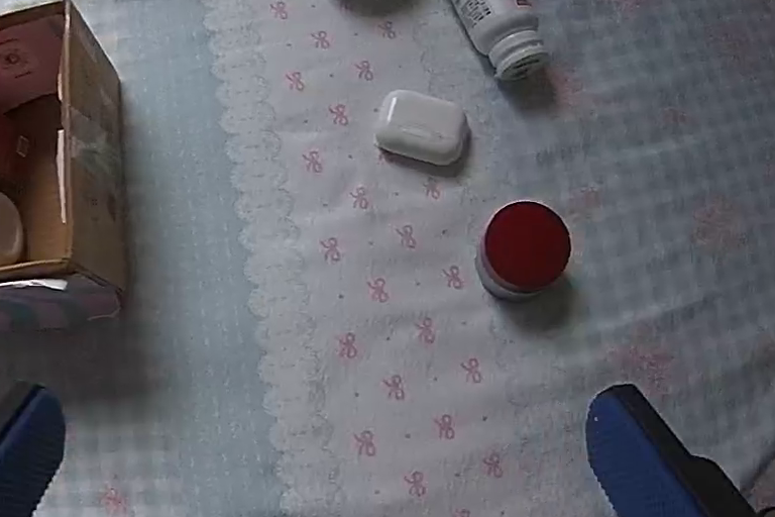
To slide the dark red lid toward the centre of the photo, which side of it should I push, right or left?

Right.

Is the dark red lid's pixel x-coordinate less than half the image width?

No.

